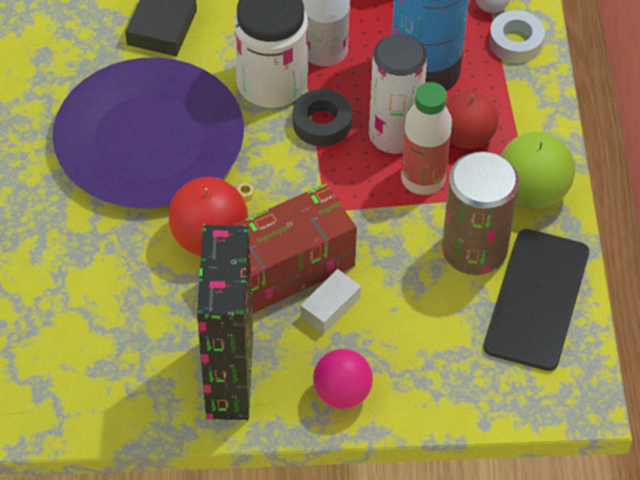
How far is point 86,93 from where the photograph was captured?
6.309 ft

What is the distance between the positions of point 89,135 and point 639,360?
48.08 inches

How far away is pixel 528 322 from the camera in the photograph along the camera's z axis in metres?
1.772

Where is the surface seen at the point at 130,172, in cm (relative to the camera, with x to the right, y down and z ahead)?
(-19.4, -6.9, 187.6)

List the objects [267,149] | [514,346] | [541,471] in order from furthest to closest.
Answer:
[541,471] → [267,149] → [514,346]

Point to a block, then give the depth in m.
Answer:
[330, 301], 1.768 m

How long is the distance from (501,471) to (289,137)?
977 millimetres

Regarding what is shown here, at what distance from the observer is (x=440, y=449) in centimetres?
170.8

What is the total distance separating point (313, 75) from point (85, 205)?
0.942ft

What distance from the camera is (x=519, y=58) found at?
1961 millimetres

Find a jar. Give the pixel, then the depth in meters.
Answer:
[271,51], 1.848 meters

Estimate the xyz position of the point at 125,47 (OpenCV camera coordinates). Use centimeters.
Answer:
(-20.9, -20.7, 197.6)

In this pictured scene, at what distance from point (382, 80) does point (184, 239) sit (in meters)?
0.249

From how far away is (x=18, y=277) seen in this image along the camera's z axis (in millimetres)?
1807

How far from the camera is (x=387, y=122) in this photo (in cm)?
185.2

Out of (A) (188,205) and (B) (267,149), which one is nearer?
(A) (188,205)

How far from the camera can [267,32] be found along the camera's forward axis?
183.1cm

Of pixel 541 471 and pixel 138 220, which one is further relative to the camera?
pixel 541 471

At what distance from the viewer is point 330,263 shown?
1788mm
